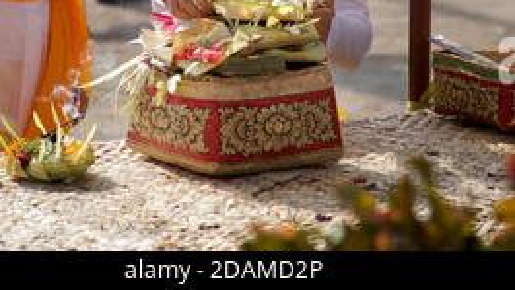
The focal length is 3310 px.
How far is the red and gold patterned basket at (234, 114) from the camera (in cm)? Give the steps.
Endpoints: (128, 126), (340, 119)
Physical size ≈ 36.0 cm
Apparent size = √((340 − 128)² + (126 − 119)²) = 212 px
Depth = focal length × physical size ÷ apparent size = 3310 × 36.0 ÷ 212 = 562.1 cm
